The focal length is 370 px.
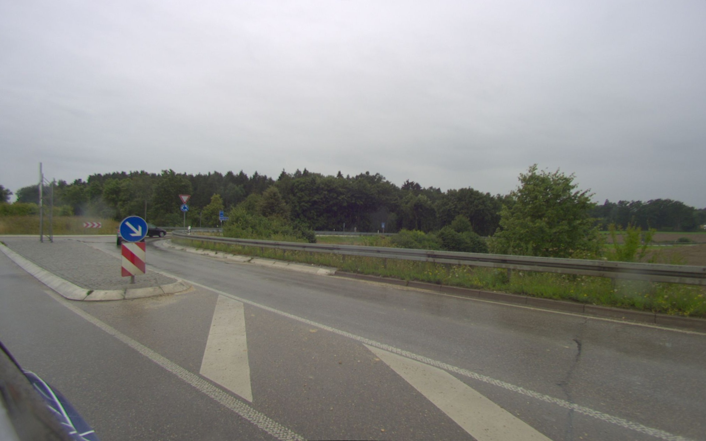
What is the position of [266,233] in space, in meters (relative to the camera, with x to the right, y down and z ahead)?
(-7.10, 1.18, 32.31)

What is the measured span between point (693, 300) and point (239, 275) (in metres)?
11.1

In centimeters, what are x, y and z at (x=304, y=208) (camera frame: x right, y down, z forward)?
(-907, -223, 7696)

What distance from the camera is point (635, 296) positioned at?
21.7 ft

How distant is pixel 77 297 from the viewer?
7498 millimetres

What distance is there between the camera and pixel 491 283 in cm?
846

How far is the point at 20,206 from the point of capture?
38641 mm

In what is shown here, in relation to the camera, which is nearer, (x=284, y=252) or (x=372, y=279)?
(x=372, y=279)

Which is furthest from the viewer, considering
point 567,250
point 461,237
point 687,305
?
point 461,237

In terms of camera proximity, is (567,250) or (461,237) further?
(461,237)

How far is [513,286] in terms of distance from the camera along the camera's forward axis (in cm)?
826

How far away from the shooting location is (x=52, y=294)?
8.45 meters

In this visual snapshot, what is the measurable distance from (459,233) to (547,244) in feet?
199

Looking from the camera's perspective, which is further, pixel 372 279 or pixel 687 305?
pixel 372 279

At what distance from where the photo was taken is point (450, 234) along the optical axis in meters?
65.0

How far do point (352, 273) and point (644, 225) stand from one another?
7665 mm

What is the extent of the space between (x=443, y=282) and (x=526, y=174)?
6.44m

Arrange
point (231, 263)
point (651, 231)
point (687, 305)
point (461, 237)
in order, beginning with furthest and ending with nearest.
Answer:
1. point (461, 237)
2. point (231, 263)
3. point (651, 231)
4. point (687, 305)

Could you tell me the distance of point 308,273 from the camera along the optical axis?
502 inches

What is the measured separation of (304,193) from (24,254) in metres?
61.8

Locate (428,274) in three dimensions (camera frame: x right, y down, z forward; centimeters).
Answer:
(221, 147, 1003)

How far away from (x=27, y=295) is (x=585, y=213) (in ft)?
52.6

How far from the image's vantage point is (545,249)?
481 inches
